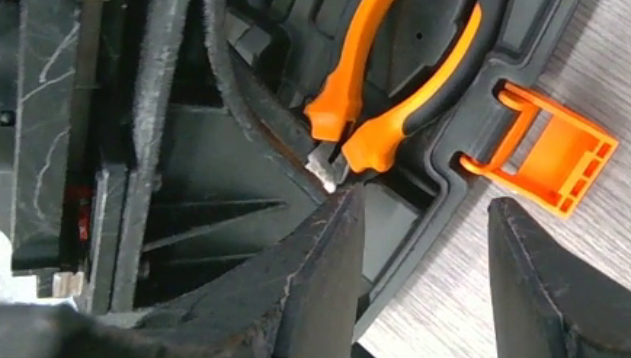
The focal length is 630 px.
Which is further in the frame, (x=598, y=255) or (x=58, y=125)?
(x=598, y=255)

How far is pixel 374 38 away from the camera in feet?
0.82

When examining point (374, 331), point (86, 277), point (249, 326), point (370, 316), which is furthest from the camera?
point (374, 331)

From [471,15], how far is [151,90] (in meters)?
0.13

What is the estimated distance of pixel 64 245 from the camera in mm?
173

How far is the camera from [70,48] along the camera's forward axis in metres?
0.14

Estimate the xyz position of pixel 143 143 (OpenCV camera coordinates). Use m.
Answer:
(-0.040, -0.009, 0.160)

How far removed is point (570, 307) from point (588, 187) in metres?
0.16

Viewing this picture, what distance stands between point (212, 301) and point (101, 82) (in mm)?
94

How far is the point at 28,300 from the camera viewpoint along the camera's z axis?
1.404ft

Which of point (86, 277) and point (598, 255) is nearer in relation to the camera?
point (86, 277)

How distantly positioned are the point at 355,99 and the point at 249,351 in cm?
19.4

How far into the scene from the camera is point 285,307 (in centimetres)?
8.3

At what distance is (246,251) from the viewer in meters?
0.21

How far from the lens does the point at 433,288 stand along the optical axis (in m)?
0.28

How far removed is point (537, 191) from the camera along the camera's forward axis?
0.763 ft

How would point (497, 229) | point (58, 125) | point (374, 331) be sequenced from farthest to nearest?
1. point (374, 331)
2. point (58, 125)
3. point (497, 229)

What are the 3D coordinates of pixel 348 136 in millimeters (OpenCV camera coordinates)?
(14, -17, 254)

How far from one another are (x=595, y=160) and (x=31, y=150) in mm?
180

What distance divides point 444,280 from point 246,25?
0.14 m

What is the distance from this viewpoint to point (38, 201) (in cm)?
16.3

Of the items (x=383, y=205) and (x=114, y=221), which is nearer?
(x=114, y=221)

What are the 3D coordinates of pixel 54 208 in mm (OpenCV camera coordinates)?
(-61, 7, 165)
